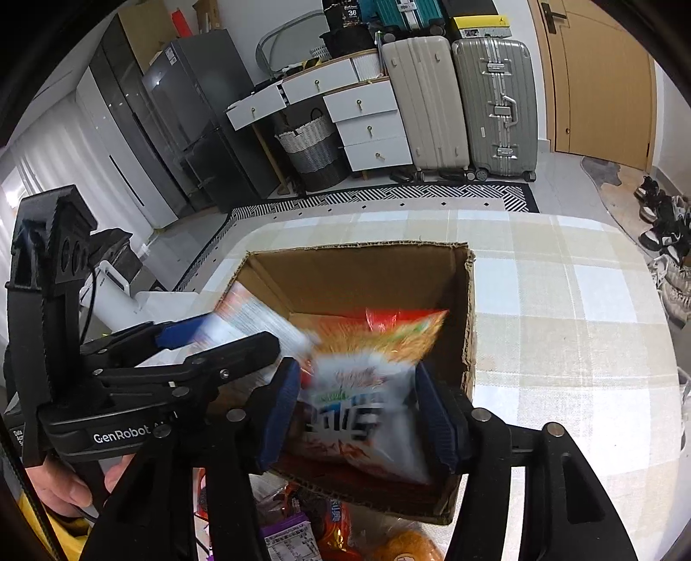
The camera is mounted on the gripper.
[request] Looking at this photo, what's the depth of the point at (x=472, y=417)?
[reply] 7.4 centimetres
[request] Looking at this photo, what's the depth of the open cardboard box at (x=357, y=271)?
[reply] 22.0 centimetres
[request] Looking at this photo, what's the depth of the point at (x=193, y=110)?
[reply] 130.7 centimetres
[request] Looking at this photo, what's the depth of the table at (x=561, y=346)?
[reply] 20.5 centimetres
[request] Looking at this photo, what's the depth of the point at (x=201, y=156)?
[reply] 166.6 centimetres
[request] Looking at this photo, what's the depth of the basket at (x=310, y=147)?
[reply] 147.2 centimetres
